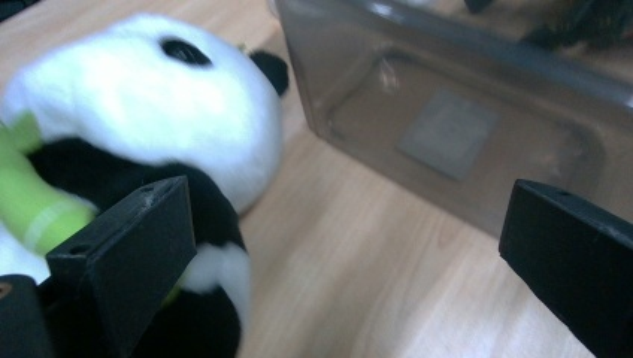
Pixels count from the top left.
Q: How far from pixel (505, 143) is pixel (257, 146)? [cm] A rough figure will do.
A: It's about 11 cm.
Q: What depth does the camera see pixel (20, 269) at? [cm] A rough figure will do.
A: 10 cm, roughly.
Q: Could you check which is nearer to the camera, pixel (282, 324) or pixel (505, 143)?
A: Pixel (505, 143) is closer.
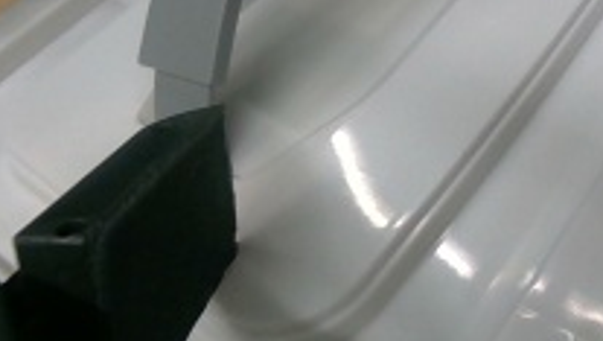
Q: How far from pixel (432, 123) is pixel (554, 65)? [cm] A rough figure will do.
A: It's about 2 cm.
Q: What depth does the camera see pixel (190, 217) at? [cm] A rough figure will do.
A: 8 cm, roughly.
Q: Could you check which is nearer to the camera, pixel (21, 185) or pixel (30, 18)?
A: Pixel (21, 185) is closer.
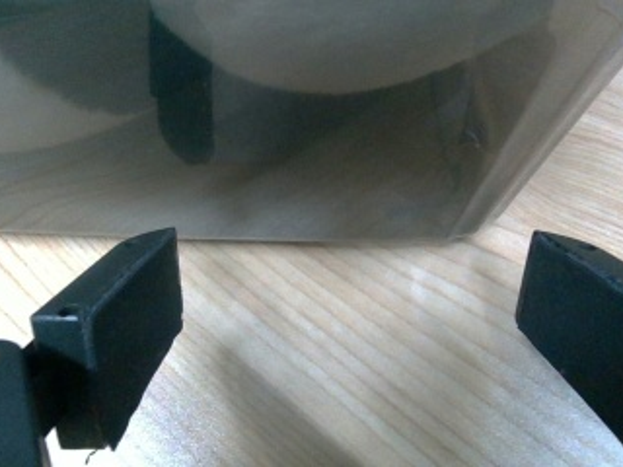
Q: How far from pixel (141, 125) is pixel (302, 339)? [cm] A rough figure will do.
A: It's about 7 cm.
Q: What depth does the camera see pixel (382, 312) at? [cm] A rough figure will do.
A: 12 cm, roughly.
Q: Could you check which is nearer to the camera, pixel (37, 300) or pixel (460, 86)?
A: Pixel (460, 86) is closer.
